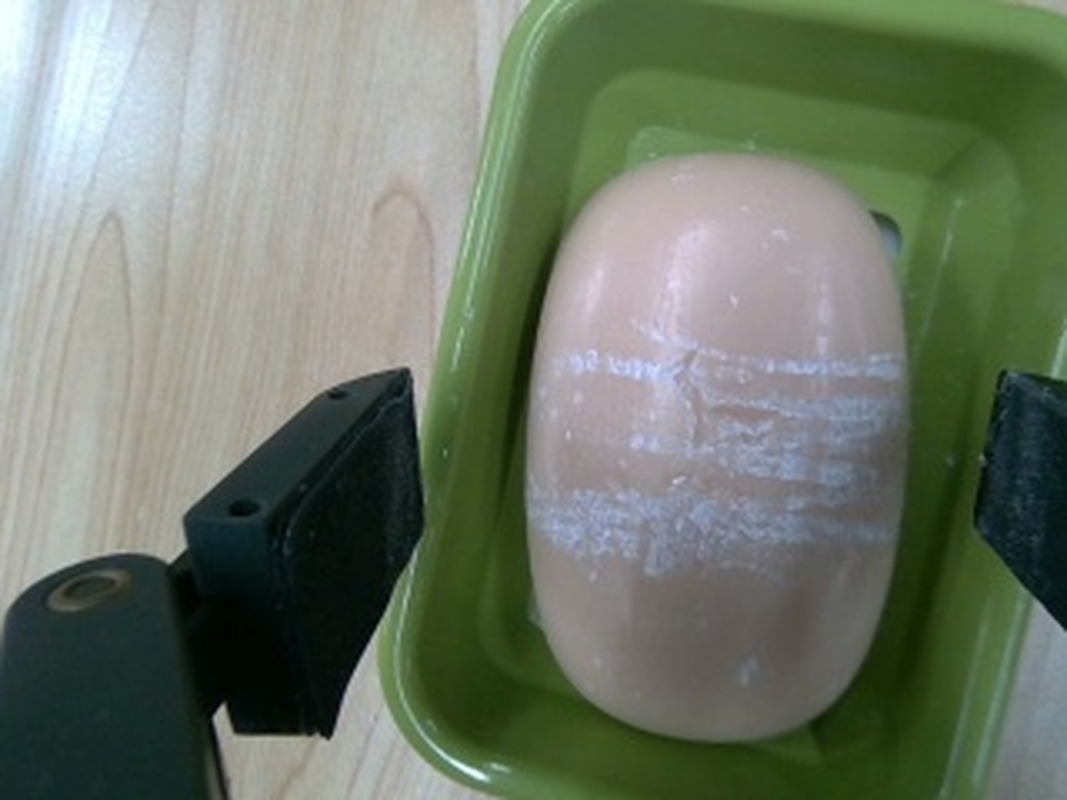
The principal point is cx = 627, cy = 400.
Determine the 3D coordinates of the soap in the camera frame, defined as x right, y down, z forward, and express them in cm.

[1.3, 0.9, 10.2]

